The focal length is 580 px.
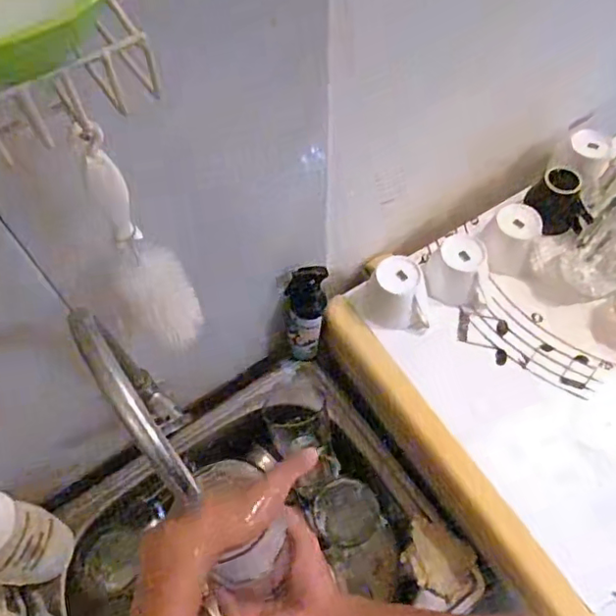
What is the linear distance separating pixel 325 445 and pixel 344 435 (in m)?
0.031

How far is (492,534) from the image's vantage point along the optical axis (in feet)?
2.171

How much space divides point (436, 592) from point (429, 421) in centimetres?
20.2

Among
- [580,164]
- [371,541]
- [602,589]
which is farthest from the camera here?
[580,164]

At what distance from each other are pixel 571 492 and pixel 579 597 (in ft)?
0.363

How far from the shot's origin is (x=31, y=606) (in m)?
0.680

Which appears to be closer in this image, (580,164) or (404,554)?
(404,554)

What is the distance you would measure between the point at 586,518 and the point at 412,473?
20.8 centimetres

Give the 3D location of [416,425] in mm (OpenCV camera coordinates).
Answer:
(134, 145, 720)

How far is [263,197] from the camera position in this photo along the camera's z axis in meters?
0.940

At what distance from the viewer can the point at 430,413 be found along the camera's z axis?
72.2 cm

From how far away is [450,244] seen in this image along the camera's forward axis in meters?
0.773

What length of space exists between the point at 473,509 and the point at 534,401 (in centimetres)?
15.7

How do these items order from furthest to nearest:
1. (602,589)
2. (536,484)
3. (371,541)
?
1. (371,541)
2. (536,484)
3. (602,589)

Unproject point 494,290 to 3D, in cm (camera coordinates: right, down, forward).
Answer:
(25.2, -2.3, 78.6)

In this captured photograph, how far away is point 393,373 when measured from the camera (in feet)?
2.461

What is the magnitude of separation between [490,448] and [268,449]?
295 mm

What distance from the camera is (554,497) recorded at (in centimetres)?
68.3

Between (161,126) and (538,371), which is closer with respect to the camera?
(538,371)

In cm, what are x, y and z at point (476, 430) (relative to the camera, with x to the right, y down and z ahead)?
(20.9, 15.2, 72.3)

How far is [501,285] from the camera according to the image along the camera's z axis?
0.790m

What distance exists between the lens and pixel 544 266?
807 millimetres
